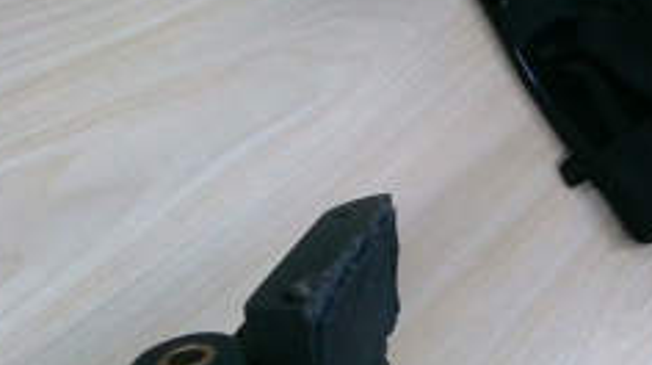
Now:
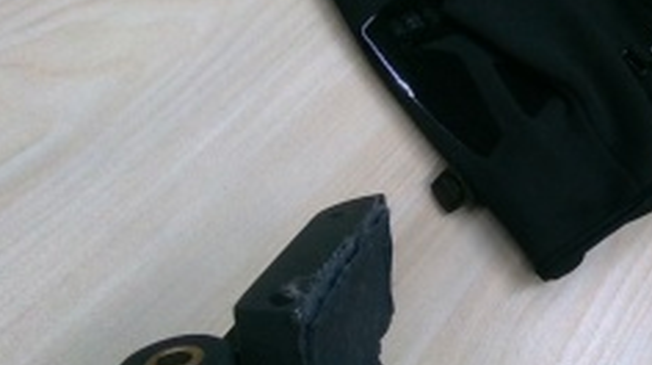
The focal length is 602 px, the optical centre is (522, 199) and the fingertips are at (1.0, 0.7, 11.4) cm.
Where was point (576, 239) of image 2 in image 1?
out of view
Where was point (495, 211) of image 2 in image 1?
[604, 190]
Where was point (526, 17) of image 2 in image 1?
[633, 54]
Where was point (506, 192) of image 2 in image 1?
[614, 176]
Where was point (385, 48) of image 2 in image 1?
[532, 65]
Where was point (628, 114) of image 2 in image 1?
out of view
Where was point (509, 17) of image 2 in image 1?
[621, 52]
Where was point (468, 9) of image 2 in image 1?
[591, 44]
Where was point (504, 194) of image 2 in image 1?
[611, 178]
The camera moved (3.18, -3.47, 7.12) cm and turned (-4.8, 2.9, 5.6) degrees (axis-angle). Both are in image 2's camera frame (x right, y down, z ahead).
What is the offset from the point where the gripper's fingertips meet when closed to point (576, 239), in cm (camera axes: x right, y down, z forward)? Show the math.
In image 1: out of view, so can't triangulate
Depth ~ 20.5 cm
Right of the camera = (x - centre x) * depth / focal length = (576 - 522) * 20.5 / 602 = 1.8 cm
Down from the camera = (y - centre y) * depth / focal length = (239 - 199) * 20.5 / 602 = 1.4 cm
Offset = (right, down, depth) - fingertips = (1.8, 1.4, 20.5) - (1.0, 0.7, 11.4) = (0.8, 0.7, 9.1) cm
If I closed now, would that point be between the fingertips? no
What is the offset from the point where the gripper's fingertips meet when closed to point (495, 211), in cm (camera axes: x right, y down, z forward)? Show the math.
In image 1: (604, 190)
Lens distortion: small
With the camera's turn undone = (604, 190) rotated by (4.8, -2.9, -5.6) degrees = (570, 133)
Parallax in y = 133 - 211 = -78 px
Pixels from centre = 133 - 199 = -66 px
Depth = (focal length * move down - pixels from centre * move ahead) / parallax = (602 * (-3.47) - (-66) * 7.12) / (-78) = (-2088.94 - (-469.92)) / (-78) = -1619.02 / (-78) = 20.8 cm
Right of the camera = (x - centre x) * depth / focal length = (495 - 522) * 20.8 / 602 = -0.9 cm
Down from the camera = (y - centre y) * depth / focal length = (211 - 199) * 20.8 / 602 = 0.4 cm
Offset = (right, down, depth) - fingertips = (-0.9, 0.4, 20.8) - (1.0, 0.7, 11.4) = (-1.9, -0.3, 9.4) cm
If I closed now, would that point be between the fingertips? no
